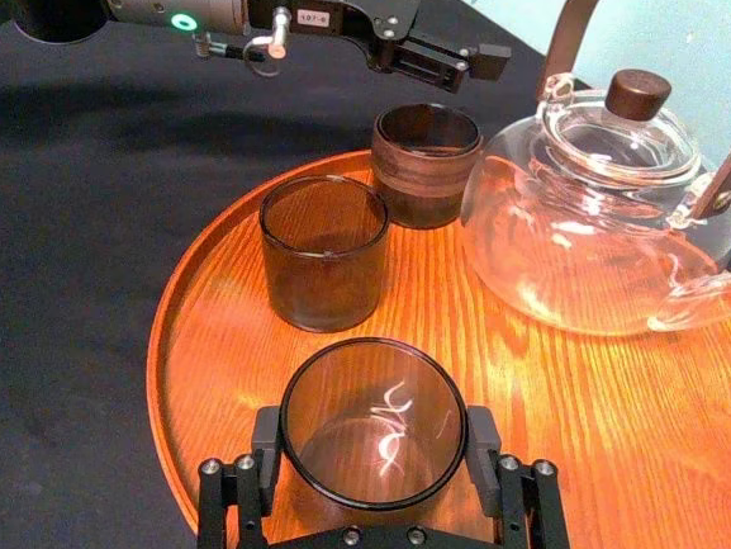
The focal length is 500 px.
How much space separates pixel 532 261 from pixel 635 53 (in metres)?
0.349

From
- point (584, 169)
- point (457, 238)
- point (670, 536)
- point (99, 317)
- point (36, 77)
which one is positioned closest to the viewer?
point (670, 536)

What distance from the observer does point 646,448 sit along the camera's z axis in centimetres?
23.3

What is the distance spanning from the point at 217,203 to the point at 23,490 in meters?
0.210

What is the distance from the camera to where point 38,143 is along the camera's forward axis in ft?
1.320

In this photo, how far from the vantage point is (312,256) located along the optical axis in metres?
0.236

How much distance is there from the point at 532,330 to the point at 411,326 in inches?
2.70

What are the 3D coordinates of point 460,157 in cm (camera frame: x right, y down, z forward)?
(5.7, -7.0, 30.2)

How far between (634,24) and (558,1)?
4.93 inches

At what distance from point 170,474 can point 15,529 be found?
64 millimetres

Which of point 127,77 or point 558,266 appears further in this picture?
point 127,77

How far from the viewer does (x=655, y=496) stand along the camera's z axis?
0.217 meters

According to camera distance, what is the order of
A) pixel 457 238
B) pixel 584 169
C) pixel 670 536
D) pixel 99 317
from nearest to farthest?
pixel 670 536
pixel 584 169
pixel 99 317
pixel 457 238

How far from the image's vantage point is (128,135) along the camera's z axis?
1.374 feet

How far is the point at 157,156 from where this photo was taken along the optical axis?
1.302ft

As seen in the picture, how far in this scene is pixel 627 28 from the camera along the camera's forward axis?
486 mm

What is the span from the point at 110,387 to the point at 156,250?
0.103 metres

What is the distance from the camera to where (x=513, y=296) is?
0.915ft

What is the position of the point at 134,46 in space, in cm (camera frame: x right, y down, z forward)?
(-26.1, -25.9, 55.6)

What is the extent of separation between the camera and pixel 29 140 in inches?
16.01

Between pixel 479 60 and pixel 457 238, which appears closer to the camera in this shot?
pixel 479 60

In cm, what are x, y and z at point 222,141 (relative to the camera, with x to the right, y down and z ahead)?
(-12.1, -11.2, 41.8)

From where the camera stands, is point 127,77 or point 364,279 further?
point 127,77
